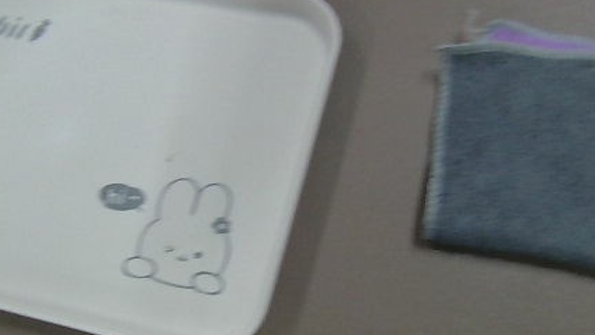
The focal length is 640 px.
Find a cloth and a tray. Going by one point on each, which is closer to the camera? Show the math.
Cloth: pixel (553, 163), depth ≈ 33.6 cm
Tray: pixel (39, 107), depth ≈ 39.9 cm
Depths: 33.6 < 39.9
Closer to the camera: cloth
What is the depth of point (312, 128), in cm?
36.3
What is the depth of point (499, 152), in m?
0.342
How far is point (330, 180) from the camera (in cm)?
36.0
